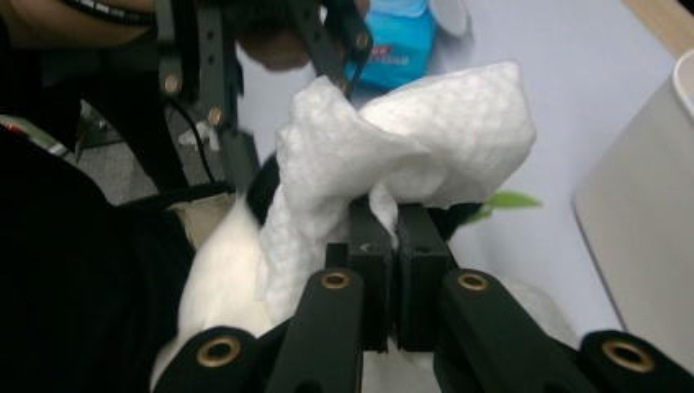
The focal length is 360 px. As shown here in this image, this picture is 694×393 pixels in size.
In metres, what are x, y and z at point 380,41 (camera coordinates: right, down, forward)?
(0.035, -0.160, 0.367)

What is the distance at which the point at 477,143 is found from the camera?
8.6cm

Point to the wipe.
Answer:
[393, 154]

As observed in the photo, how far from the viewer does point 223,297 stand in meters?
0.13

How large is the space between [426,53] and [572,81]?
17.7 centimetres

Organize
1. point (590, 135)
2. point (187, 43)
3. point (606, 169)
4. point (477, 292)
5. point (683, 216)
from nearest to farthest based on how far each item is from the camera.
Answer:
point (477, 292) → point (187, 43) → point (683, 216) → point (606, 169) → point (590, 135)

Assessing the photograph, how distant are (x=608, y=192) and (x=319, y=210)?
266mm

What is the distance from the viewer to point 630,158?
236 millimetres

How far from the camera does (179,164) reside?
0.62 m

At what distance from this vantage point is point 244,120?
1.355ft

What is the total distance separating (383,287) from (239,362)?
34 mm

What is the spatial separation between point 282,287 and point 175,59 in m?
0.11

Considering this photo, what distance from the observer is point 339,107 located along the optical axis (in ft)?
0.27

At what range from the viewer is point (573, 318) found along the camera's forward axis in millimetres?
277

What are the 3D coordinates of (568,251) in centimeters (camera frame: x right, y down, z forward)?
(19.0, 4.7, 30.3)

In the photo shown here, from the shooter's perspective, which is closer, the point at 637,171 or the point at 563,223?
the point at 637,171

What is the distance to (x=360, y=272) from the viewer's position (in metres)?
0.08

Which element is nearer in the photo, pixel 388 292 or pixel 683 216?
pixel 388 292
